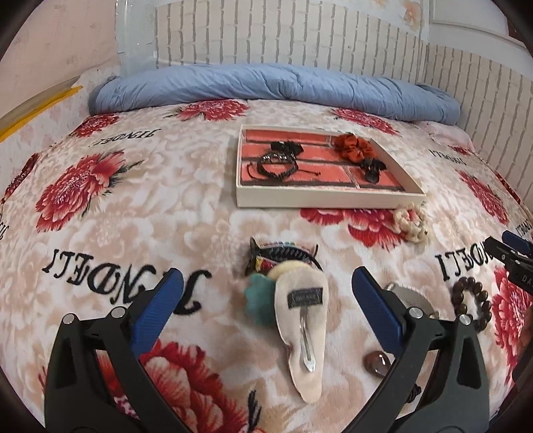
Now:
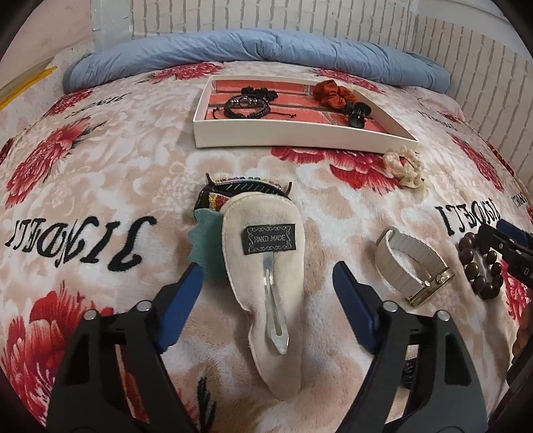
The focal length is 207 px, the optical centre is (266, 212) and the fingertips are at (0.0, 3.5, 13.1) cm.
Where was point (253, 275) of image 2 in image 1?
[293, 322]
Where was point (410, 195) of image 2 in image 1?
[414, 247]
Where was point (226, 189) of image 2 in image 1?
[269, 253]
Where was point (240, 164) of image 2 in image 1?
[275, 225]
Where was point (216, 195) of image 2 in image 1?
[262, 259]
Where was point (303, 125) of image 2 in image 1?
[327, 192]
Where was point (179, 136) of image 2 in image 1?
[220, 193]
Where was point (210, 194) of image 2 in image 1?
[257, 257]
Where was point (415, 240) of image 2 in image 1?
[411, 291]
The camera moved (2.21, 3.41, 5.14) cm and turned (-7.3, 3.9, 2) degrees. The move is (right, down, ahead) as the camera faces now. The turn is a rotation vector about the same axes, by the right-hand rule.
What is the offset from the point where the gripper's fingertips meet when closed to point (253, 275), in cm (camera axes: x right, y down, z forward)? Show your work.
In image 1: (293, 322)
Lens distortion: too large to triangulate
Depth ≈ 11.2 cm
Right of the camera ≈ -0.7 cm
Down from the camera ≈ 3.6 cm
Offset = (right, down, depth) - fingertips = (-0.7, 3.6, 11.2) - (0.0, 3.5, 13.1) = (-0.7, 0.1, -1.9) cm
If I closed now, would that point be between the fingertips? yes
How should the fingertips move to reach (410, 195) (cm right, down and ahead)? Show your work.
In image 1: (414, 247)
Lens distortion: too large to triangulate
Depth ≈ 21.2 cm
Right of the camera ≈ 18.1 cm
Down from the camera ≈ -2.1 cm
Offset = (right, down, depth) - fingertips = (18.1, -2.1, 21.2) - (0.0, 3.5, 13.1) = (18.1, -5.6, 8.1) cm
If I closed now, would that point be between the fingertips? no
